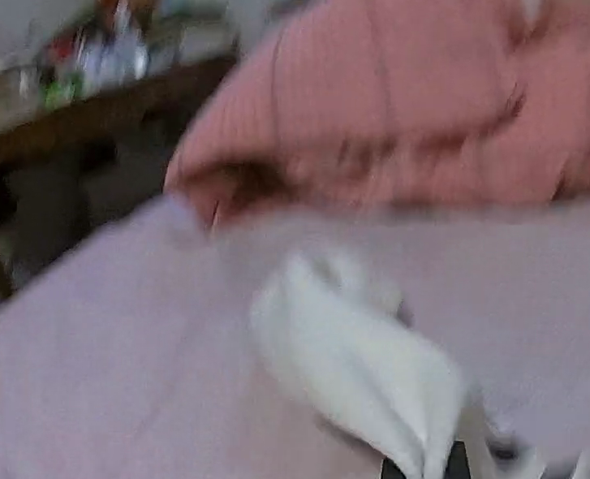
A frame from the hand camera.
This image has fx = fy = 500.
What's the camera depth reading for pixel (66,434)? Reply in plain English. That's 29.9 cm.
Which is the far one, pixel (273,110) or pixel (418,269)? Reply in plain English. Pixel (273,110), I'd say.
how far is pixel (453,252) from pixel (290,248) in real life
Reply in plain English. Around 15.4 cm, point to point.
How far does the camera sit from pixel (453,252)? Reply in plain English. 41.1 cm from the camera.
